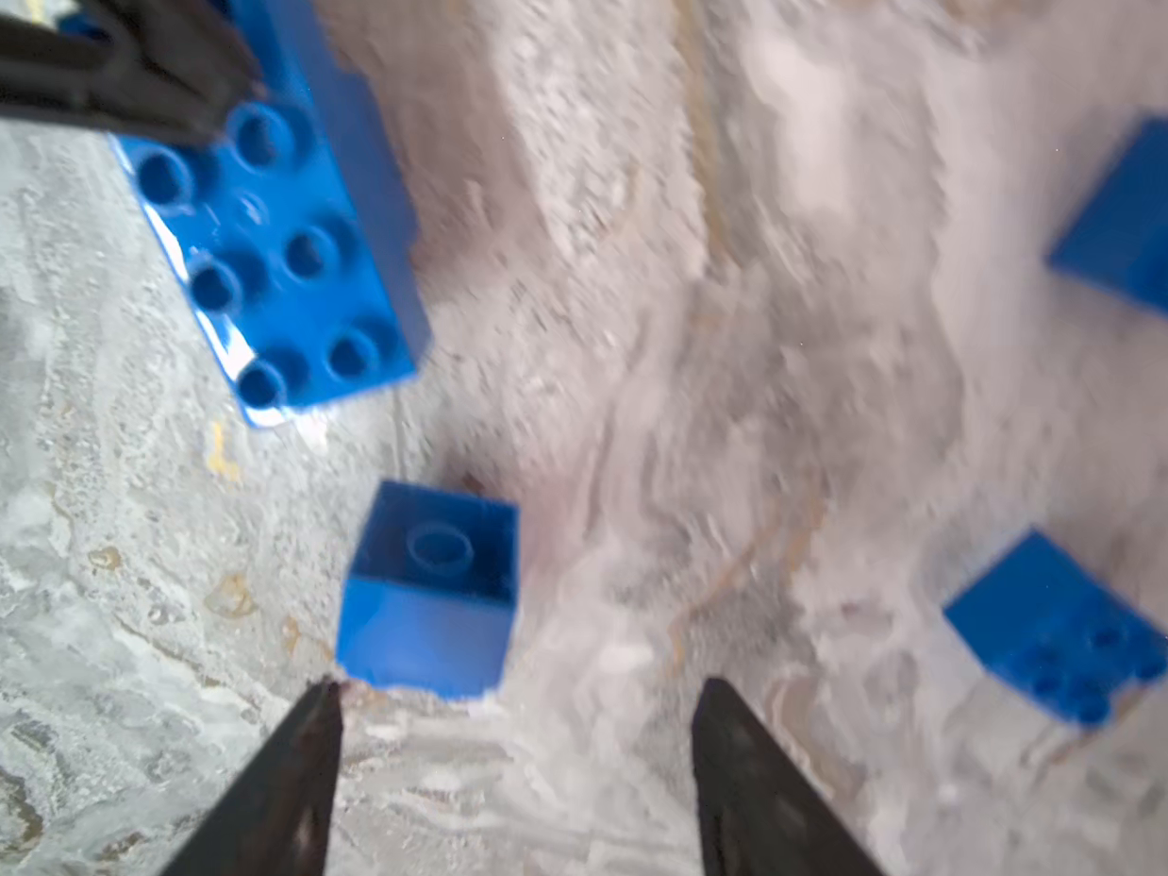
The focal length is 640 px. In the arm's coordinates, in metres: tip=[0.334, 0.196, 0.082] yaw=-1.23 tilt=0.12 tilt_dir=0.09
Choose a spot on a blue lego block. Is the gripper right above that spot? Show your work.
Blue lego block: pixel (435, 570)
Where the gripper would land: (508, 601)
Offset right in the image ≈ -0.014 m
Offset up in the image ≈ 0.004 m
Image right, in the arm's axes = (cos(yaw), sin(yaw)) = (cos(-1.23), sin(-1.23)) = (0.334, -0.942)
Image up, in the arm's axes = (-sin(yaw), cos(yaw)) = (0.942, 0.334)
Move = offset right · image right + offset up · image up = -0.014 · (0.334, -0.942) + 0.004 · (0.942, 0.334) = (-0.001, 0.015) m
New position = tip + move = (0.334, 0.196) + (-0.001, 0.015) = (0.333, 0.211) m
Length of the move = √((-0.001)² + 0.015²) = 0.015 m
Lined up (within 0.02 m)? 0.015 < 0.02, so yes
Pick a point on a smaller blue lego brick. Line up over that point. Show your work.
Smaller blue lego brick: pixel (1051, 633)
Where the gripper would land: (508, 601)
Offset right in the image ≈ 0.128 m
Offset up in the image ≈ -0.027 m
Image right, in the arm's axes = (cos(yaw), sin(yaw)) = (cos(-1.23), sin(-1.23)) = (0.334, -0.942)
Image up, in the arm's axes = (-sin(yaw), cos(yaw)) = (0.942, 0.334)
Move = offset right · image right + offset up · image up = 0.128 · (0.334, -0.942) + (-0.027) · (0.942, 0.334) = (0.017, -0.130) m
New position = tip + move = (0.334, 0.196) + (0.017, -0.130) = (0.351, 0.066) m
Length of the move = √(0.017² + (-0.130)²) = 0.131 m
Lined up before the move (within 0.02 m)? 0.131 ≥ 0.02, so no
